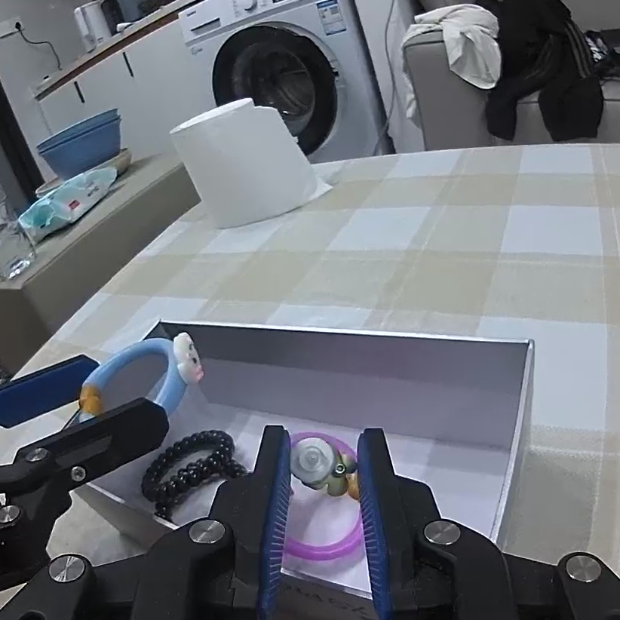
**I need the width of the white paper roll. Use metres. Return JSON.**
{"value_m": 0.118}

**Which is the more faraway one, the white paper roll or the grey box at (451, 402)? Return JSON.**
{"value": "white paper roll"}

